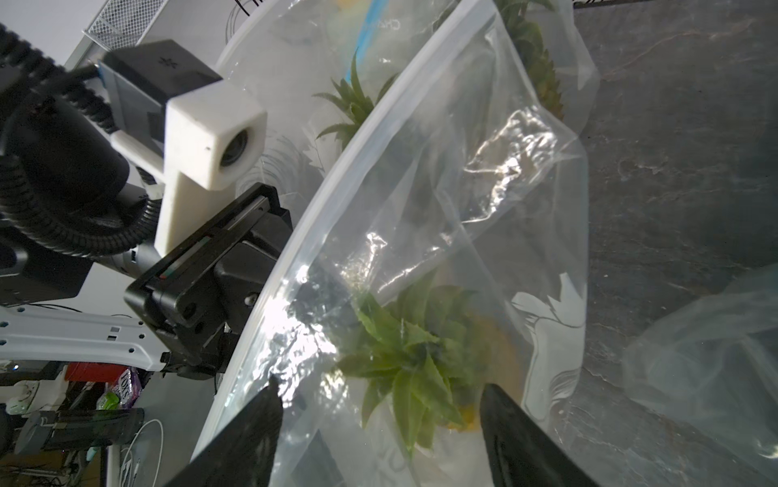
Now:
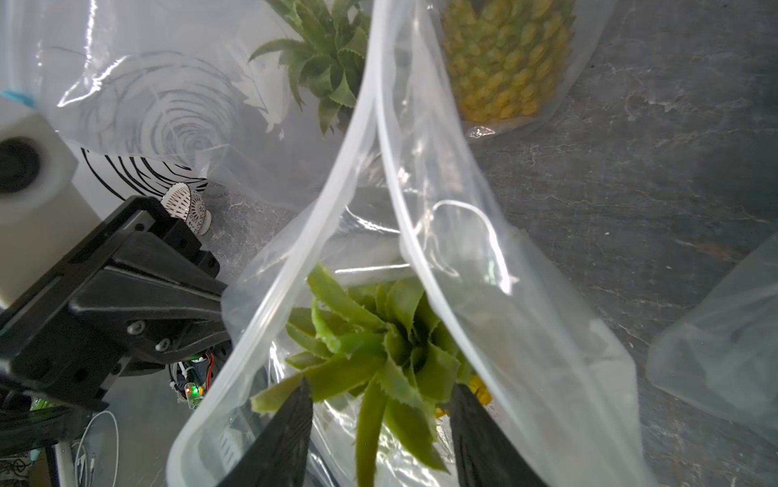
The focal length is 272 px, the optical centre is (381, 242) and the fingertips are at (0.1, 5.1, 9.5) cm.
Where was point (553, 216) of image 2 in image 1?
[557, 260]
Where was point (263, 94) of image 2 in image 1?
[322, 157]
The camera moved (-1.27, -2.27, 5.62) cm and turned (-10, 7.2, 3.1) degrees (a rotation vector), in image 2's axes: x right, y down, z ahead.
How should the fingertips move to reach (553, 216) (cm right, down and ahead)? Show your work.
Same point in image 1: (557, 260)
Lens distortion: small
Without the rotation = (557, 260) rotated by (10, -7.2, -3.1) degrees = (512, 205)
Disparity in x = 512 - 553 = -41 px
Pixels from centre = 512 - 381 = 131 px
Depth = (focal length × move right - pixels from centre × move ahead) / disparity = (272 × (-1.27) - 131 × 5.62) / (-41) = (-345.44 - 736.22) / (-41) = -1081.66 / (-41) = 26.4 cm
Right of the camera ≈ 16.8 cm
Down from the camera ≈ -2.3 cm
Offset = (right, down, depth) - fingertips = (16.8, -2.3, 26.4) - (0.1, 5.1, 9.5) = (16.7, -7.4, 16.9) cm
Between the fingers? no
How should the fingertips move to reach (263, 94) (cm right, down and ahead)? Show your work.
Same point in image 1: (322, 157)
Lens distortion: small
Without the rotation = (322, 157) rotated by (10, -7.2, -3.1) degrees = (272, 101)
Disparity in x = 272 - 263 = 9 px, too small to triangulate
Depth ≈ 20.0 cm
Right of the camera ≈ -8.6 cm
Down from the camera ≈ -10.1 cm
Offset = (right, down, depth) - fingertips = (-8.6, -10.1, 20.0) - (0.1, 5.1, 9.5) = (-8.7, -15.2, 10.5) cm
Between the fingers? no
